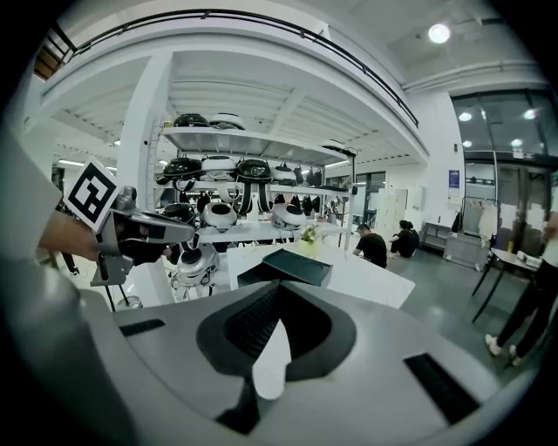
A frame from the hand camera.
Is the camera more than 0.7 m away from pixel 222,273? yes
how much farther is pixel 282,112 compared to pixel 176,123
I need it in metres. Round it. 1.1
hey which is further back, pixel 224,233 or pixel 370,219 pixel 370,219
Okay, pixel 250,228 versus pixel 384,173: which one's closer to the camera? pixel 250,228
